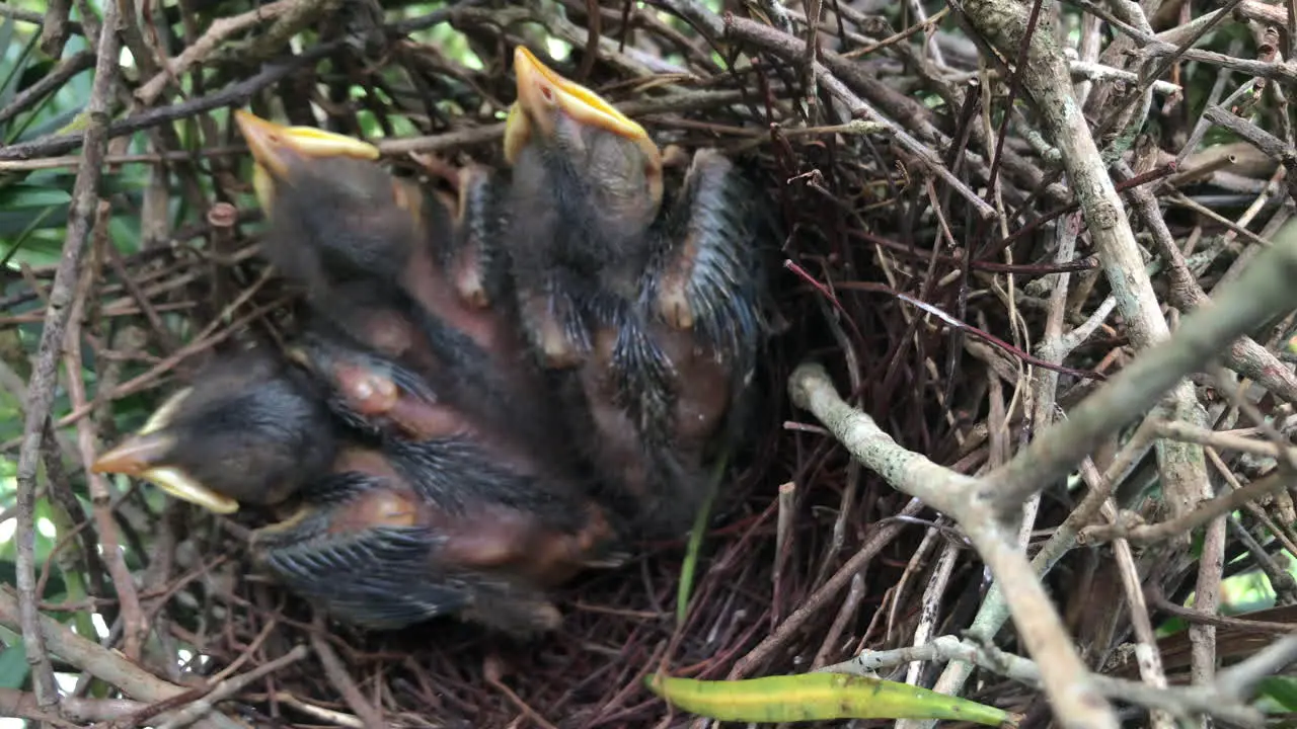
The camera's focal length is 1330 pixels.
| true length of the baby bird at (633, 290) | 9.0 cm |
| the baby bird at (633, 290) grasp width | 4.3 cm |
